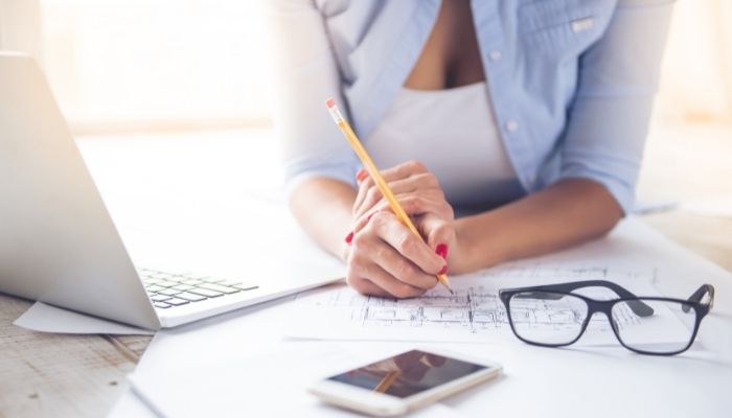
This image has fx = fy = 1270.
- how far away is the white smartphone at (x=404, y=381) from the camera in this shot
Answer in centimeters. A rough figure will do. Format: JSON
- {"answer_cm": 75}
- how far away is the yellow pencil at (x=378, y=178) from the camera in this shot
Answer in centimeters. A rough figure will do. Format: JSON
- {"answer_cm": 95}
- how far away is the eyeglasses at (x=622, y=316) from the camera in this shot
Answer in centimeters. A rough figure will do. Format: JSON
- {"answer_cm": 88}
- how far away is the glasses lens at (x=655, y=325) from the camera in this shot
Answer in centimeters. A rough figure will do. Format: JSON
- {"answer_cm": 86}
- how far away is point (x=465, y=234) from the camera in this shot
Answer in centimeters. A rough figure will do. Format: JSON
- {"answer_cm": 105}
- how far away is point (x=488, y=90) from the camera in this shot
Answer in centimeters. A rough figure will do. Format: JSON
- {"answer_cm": 120}
